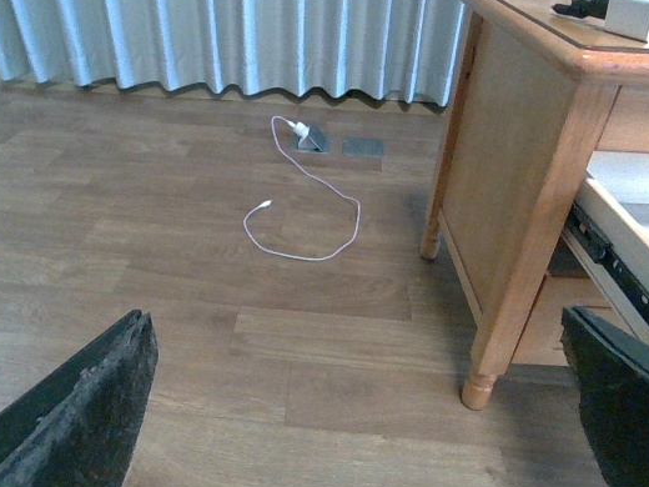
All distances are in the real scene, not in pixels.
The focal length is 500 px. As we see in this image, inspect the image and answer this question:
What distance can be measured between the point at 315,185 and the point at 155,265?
1.571ft

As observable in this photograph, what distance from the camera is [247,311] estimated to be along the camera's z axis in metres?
0.885

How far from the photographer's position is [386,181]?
131.7 cm

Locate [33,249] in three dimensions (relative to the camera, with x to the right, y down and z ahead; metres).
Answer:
(-0.604, 0.012, 1.001)

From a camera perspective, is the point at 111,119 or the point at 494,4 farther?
the point at 111,119

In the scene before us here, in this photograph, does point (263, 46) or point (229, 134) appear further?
point (263, 46)

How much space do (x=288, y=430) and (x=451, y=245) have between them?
0.413m

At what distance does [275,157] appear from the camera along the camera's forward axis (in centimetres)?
140.8

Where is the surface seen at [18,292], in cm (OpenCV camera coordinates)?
(-56.5, 9.1, 89.1)

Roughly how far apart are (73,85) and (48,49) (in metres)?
0.167

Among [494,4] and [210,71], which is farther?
[210,71]

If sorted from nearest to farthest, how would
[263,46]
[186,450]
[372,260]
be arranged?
[186,450] → [372,260] → [263,46]

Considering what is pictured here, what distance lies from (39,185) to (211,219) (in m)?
0.475

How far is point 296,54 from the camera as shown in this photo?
1674mm

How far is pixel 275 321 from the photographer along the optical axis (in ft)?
2.855

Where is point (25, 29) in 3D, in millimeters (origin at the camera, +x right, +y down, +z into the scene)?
(-1007, -721, 1603)

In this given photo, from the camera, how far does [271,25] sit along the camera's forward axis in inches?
64.61

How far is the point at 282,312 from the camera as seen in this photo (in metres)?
0.889

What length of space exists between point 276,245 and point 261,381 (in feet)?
1.177

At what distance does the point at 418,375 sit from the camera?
0.785m

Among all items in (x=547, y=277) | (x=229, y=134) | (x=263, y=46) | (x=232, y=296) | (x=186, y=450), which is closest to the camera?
(x=547, y=277)

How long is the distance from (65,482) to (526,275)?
564 mm

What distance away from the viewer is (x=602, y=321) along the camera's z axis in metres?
0.095
